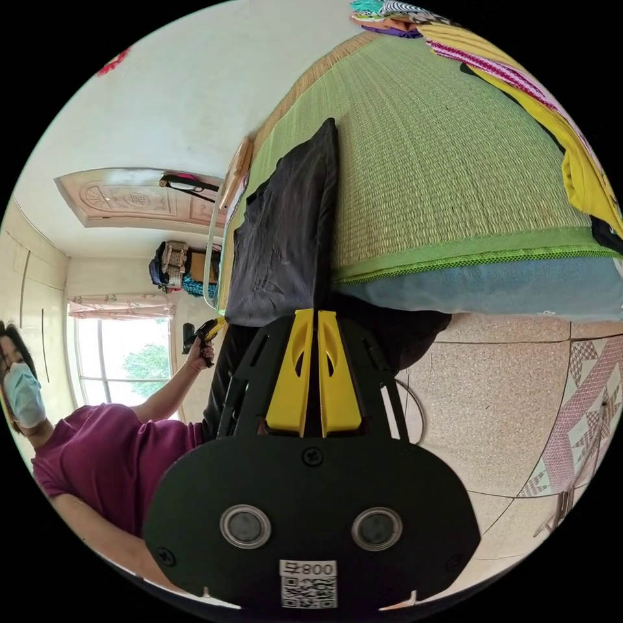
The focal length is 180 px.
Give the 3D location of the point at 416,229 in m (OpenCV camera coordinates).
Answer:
(0.090, -0.078, 0.138)

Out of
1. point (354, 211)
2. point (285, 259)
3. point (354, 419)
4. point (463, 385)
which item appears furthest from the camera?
point (463, 385)

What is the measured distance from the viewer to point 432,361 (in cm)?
59.0

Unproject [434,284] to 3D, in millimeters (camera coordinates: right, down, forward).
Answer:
(107, -29, 144)

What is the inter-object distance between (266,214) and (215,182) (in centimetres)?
116.1

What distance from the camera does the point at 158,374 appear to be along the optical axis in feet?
7.75

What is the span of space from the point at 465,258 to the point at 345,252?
0.428 feet

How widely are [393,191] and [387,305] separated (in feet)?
0.44

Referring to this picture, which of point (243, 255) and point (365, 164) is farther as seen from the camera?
point (243, 255)

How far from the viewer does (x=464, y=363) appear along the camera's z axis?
19.32 inches

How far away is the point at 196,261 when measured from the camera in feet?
6.96

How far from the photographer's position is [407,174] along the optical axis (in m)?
0.14

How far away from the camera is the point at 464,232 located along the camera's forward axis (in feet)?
0.34

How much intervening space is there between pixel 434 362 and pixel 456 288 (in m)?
0.58

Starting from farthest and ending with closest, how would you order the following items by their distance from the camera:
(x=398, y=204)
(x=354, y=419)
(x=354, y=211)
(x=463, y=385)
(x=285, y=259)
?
(x=463, y=385) → (x=285, y=259) → (x=354, y=211) → (x=398, y=204) → (x=354, y=419)

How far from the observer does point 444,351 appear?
21.84 inches

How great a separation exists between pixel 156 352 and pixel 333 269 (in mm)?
3499

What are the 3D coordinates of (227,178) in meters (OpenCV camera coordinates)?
(-0.577, -0.898, 0.909)

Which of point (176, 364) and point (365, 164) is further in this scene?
point (176, 364)

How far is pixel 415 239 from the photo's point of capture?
5.50 inches

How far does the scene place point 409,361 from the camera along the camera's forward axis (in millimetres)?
273

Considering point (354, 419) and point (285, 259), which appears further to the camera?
point (285, 259)

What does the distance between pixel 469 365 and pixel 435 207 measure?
1.976 ft
